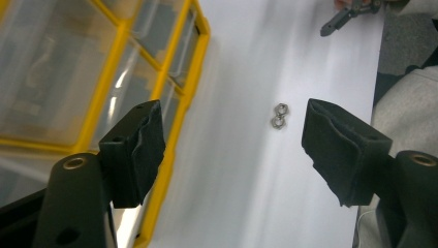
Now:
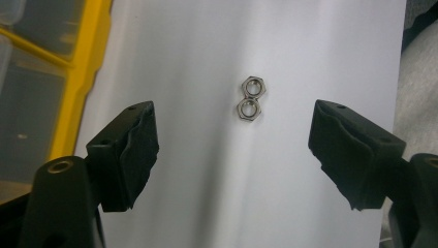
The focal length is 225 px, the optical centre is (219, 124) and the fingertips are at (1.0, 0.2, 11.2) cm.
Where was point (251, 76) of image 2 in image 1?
[281, 103]
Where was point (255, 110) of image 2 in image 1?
[282, 122]
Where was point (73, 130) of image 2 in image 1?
[177, 135]
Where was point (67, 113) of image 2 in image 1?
[178, 119]
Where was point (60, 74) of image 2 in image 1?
[177, 98]
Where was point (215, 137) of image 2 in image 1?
[258, 137]
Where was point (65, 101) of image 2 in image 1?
[177, 112]
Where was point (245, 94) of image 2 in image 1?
[276, 113]
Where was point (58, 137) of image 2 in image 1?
[170, 140]
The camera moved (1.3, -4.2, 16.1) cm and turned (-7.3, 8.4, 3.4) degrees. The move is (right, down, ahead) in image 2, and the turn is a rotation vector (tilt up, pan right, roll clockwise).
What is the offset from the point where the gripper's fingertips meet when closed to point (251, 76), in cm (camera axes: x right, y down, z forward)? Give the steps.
Match in image 1: (281, 103)
Lens distortion: small
Corrected for the turn = (281, 103) rotated by (7.3, -8.4, -3.4) degrees = (245, 72)
Parallax in x = 245 - 251 = -6 px, too small to triangulate
Depth ~ 21.7 cm
Right of the camera = (x - centre x) * depth / focal length = (251 - 219) * 21.7 / 225 = 3.1 cm
Down from the camera = (y - centre y) * depth / focal length = (76 - 124) * 21.7 / 225 = -4.6 cm
Offset = (right, down, depth) - fingertips = (3.1, -4.6, 21.7) - (1.0, 0.2, 11.2) = (2.1, -4.8, 10.5) cm
Between the fingers? no
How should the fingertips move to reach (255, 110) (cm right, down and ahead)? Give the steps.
Match in image 1: (282, 122)
Lens distortion: small
Corrected for the turn = (282, 122) rotated by (7.3, -8.4, -3.4) degrees = (247, 91)
Parallax in y = 91 - 110 = -19 px
Pixels from centre = 91 - 124 = -33 px
Depth = (focal length * move down - pixels from centre * move ahead) / parallax = (225 * (-4.2) - (-33) * 16.1) / (-19) = (-945 - (-531.3)) / (-19) = -413.7 / (-19) = 21.8 cm
Right of the camera = (x - centre x) * depth / focal length = (255 - 219) * 21.8 / 225 = 3.5 cm
Down from the camera = (y - centre y) * depth / focal length = (110 - 124) * 21.8 / 225 = -1.4 cm
Offset = (right, down, depth) - fingertips = (3.5, -1.4, 21.8) - (1.0, 0.2, 11.2) = (2.5, -1.6, 10.6) cm
Between the fingers? no
